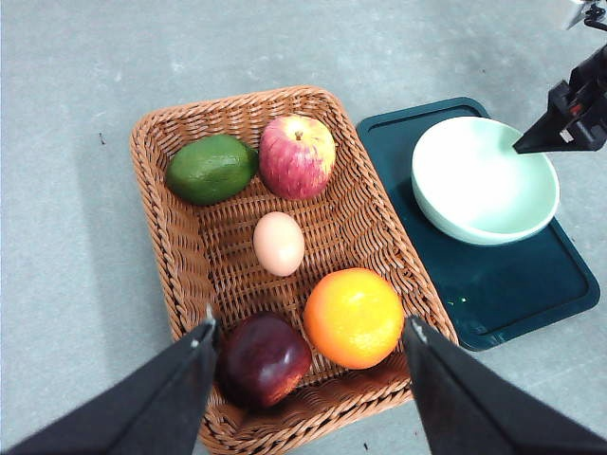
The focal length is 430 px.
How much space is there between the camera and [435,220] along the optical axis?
404mm

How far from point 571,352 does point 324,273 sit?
0.782 ft

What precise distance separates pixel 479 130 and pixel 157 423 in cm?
43.4

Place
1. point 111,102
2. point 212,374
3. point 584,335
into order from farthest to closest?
point 111,102 > point 584,335 > point 212,374

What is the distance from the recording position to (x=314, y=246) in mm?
407

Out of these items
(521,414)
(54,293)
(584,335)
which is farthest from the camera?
(584,335)

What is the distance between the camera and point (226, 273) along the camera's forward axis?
385 mm

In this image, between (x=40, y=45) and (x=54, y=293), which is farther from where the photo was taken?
(x=40, y=45)

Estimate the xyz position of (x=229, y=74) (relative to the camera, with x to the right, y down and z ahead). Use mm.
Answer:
(-102, -179, 507)

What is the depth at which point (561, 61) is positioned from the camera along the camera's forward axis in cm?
58.5

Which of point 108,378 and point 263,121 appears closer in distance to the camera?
point 108,378

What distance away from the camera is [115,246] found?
15.61 inches

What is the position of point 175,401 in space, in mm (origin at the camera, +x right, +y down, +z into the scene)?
(-30, 38, 93)

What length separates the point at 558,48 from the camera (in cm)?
59.5

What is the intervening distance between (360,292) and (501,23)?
1.616ft

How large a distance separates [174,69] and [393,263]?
0.341 m

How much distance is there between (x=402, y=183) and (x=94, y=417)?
1.366 feet

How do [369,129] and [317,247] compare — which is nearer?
[317,247]

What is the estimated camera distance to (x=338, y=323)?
12.49 inches

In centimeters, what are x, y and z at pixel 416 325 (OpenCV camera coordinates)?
(2.8, 2.7, 11.9)

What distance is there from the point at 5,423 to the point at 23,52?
0.397m

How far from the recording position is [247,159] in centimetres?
39.1

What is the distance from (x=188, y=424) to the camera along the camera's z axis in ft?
0.331
